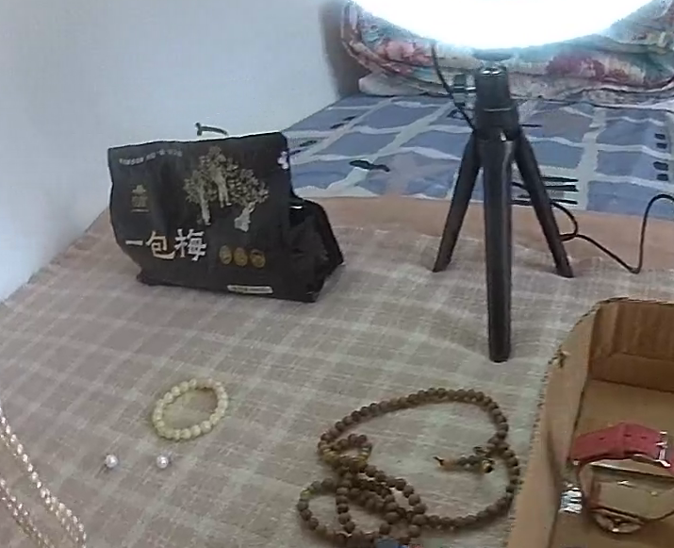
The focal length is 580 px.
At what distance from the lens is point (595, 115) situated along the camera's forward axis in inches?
38.80

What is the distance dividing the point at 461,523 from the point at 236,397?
0.195 meters

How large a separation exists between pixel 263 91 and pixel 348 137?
22.1 cm

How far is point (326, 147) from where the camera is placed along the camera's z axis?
0.975 metres

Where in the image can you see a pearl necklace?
[26,498]

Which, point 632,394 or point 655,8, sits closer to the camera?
point 632,394

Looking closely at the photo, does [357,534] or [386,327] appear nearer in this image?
[357,534]

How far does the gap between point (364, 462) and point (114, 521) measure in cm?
16.7

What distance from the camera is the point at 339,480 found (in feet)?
1.027

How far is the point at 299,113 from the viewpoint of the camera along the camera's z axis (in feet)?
3.959

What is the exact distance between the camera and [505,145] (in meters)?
0.388

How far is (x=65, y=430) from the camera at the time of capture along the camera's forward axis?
411 millimetres

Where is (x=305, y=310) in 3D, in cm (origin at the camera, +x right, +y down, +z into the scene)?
(-2.6, 3.0, 48.7)

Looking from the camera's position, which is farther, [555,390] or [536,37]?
[536,37]

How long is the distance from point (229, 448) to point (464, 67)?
100.4 cm

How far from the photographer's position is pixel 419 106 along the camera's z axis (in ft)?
3.721

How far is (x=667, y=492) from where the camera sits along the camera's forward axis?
231 mm

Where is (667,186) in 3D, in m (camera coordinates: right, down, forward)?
(0.421, -0.135, 0.670)
